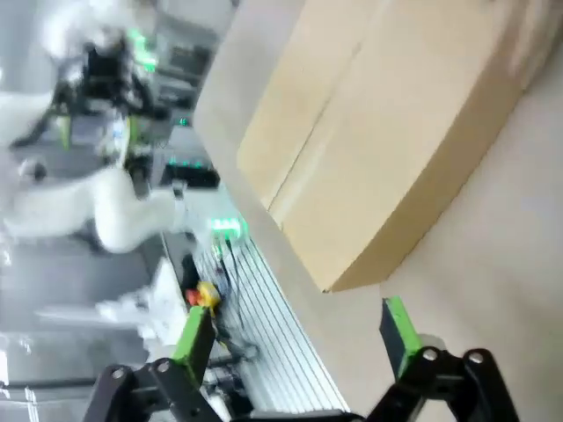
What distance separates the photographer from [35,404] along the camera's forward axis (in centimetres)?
174.1

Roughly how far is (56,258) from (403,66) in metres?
3.737

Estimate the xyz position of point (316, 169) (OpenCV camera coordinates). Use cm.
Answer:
(3.5, -5.0, 32.4)

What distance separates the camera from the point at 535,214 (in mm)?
230

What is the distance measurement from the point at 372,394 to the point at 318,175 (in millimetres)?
291

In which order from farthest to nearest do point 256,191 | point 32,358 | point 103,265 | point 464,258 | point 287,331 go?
point 103,265 → point 32,358 → point 287,331 → point 256,191 → point 464,258

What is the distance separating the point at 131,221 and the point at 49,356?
280.5 centimetres

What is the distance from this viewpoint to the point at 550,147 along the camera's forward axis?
214 millimetres

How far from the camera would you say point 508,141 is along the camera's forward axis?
249 millimetres

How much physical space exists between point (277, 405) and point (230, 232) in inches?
19.02

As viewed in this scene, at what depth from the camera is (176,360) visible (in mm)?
101

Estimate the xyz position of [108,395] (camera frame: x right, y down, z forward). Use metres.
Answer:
(-0.056, 0.058, 0.081)

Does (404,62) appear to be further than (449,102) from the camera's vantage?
Yes

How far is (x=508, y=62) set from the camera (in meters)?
0.177

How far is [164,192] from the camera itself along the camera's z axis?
0.762 meters

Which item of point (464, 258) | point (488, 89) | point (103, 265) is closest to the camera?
point (488, 89)

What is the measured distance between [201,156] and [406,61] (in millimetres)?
2340

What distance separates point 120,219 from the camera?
0.650m

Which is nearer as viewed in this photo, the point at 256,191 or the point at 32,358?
the point at 256,191

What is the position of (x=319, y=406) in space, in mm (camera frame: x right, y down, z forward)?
(82, 410, 605)

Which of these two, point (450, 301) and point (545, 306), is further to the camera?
point (450, 301)

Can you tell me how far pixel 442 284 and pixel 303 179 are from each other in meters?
0.189

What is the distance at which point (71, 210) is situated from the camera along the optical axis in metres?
0.617
